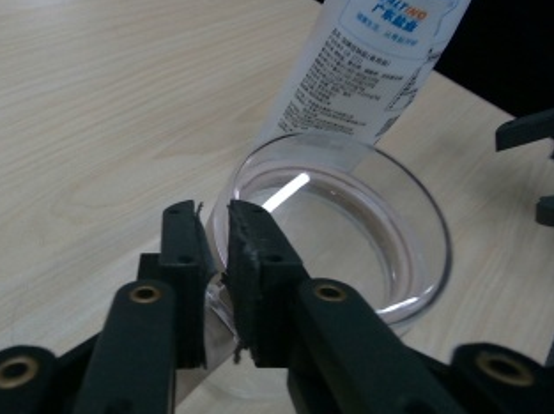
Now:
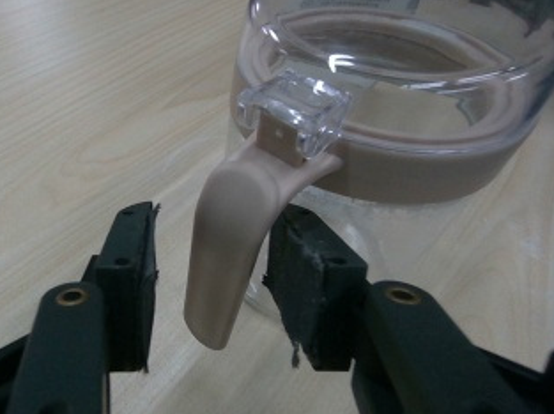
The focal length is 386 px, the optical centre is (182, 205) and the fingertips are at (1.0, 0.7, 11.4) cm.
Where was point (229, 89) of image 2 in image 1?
[218, 146]
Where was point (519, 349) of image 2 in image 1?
out of view
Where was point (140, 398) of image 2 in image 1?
out of view
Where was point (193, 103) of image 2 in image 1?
[183, 157]
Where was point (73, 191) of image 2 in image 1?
[60, 233]
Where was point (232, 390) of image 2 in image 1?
out of view
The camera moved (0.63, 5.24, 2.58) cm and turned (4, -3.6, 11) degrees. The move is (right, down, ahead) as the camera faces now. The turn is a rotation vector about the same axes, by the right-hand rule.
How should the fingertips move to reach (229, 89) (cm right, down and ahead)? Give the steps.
In image 1: (218, 146)
Lens distortion: small
Corrected for the turn = (218, 146) rotated by (-4, 3.6, -11) degrees = (233, 165)
Parallax in y = 165 − 89 = 76 px
Pixels from centre = 165 − 205 = -40 px
Depth = (focal length × move down − pixels from centre × move ahead) / parallax = (386 × 5.24 − (-40) × 2.58) / 76 = (2022.64 − (-103.2)) / 76 = 2125.84 / 76 = 28.0 cm
Right of the camera = (x − centre x) × depth / focal length = (229 − 182) × 28.0 / 386 = 3.4 cm
Down from the camera = (y − centre y) × depth / focal length = (89 − 205) × 28.0 / 386 = -8.4 cm
Offset = (right, down, depth) − fingertips = (3.4, -8.4, 28.0) − (1.0, 0.7, 11.4) = (2.4, -9.1, 16.6) cm
Between the fingers? no
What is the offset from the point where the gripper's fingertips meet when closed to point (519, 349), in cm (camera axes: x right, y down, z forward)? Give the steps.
In image 1: out of view, so can't triangulate
Estimated depth ≈ 14.9 cm
Right of the camera ≈ 13.2 cm
Down from the camera ≈ 5.6 cm
Offset = (right, down, depth) − fingertips = (13.2, 5.6, 14.9) − (1.0, 0.7, 11.4) = (12.2, 4.9, 3.5) cm
Between the fingers? no
